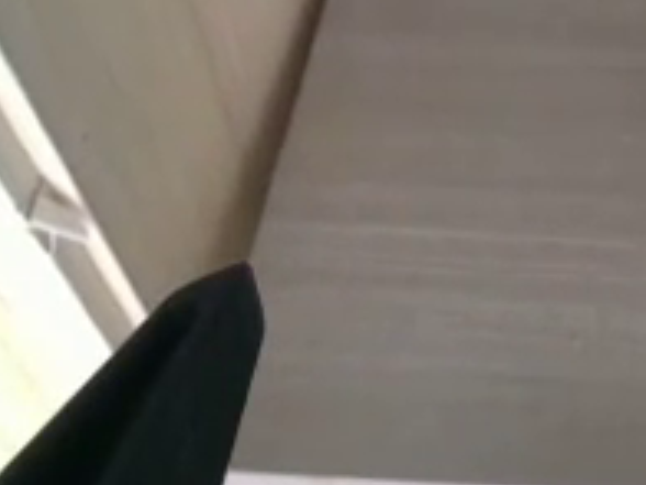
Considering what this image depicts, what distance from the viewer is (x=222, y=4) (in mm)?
537

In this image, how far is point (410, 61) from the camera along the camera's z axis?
60.1cm

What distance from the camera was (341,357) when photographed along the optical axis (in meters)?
0.489

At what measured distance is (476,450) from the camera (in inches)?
17.61

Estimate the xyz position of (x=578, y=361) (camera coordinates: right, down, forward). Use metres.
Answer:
(0.109, 0.052, 0.467)

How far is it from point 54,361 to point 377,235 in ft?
0.495

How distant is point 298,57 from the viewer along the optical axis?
0.631 meters

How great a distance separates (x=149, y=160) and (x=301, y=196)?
0.293 feet

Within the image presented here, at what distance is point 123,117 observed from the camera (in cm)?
46.3

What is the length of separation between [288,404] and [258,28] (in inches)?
7.98

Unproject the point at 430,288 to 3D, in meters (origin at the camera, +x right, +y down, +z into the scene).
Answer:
(0.048, 0.022, 0.504)

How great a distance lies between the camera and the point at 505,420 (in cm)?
45.5

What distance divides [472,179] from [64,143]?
20.0 cm

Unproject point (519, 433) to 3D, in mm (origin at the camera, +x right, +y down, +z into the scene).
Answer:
(80, 80, 449)

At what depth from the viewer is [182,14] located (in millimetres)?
503

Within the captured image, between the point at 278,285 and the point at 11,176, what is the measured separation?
0.143 meters

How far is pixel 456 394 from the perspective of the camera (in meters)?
0.466

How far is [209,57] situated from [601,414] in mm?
240
